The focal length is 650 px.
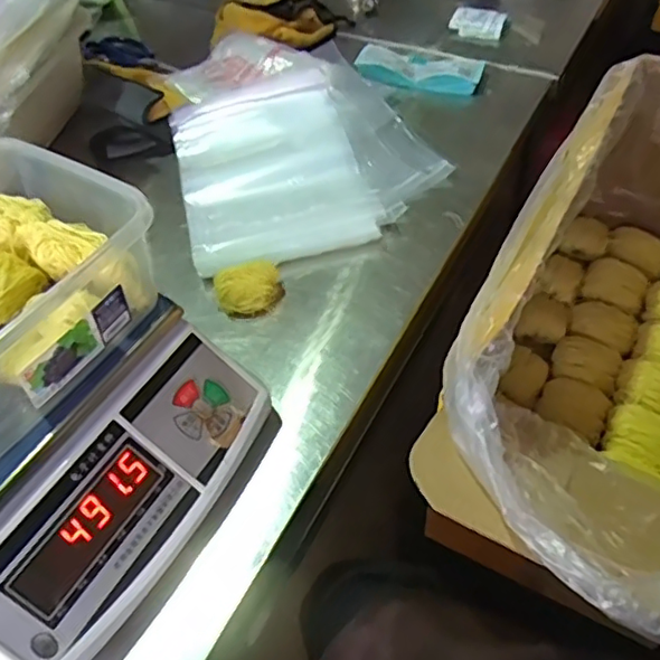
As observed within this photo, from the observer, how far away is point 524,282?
48.3 centimetres

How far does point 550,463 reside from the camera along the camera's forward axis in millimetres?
501

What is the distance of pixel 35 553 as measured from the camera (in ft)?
1.436

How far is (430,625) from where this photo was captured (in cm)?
48.5

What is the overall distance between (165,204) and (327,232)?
233 millimetres

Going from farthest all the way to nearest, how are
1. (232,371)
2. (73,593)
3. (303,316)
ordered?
(303,316) > (232,371) > (73,593)

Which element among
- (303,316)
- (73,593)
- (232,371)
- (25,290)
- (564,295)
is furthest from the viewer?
(564,295)

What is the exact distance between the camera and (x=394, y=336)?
63.2cm

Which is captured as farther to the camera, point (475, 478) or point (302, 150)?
point (302, 150)

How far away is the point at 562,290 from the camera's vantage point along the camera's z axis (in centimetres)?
74.9

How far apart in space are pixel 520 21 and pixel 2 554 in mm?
1119

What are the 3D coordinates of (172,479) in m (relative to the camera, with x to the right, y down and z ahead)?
(-0.120, 0.114, 0.497)

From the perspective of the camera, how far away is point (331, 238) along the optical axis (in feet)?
2.328

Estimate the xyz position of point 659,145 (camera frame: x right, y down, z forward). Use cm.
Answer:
(37.0, -20.7, 73.3)

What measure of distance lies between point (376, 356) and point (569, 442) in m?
0.187

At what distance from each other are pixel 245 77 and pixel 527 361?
55.1cm

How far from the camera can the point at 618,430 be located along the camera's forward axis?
62.3 cm

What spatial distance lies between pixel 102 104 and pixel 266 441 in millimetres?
545

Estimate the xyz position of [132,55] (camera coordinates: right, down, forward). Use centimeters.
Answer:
(-30.8, -42.9, 101.7)

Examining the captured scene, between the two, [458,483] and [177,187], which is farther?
[177,187]

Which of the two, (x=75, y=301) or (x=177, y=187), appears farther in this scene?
(x=177, y=187)

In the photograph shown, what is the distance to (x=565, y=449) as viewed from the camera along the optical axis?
1.739 ft
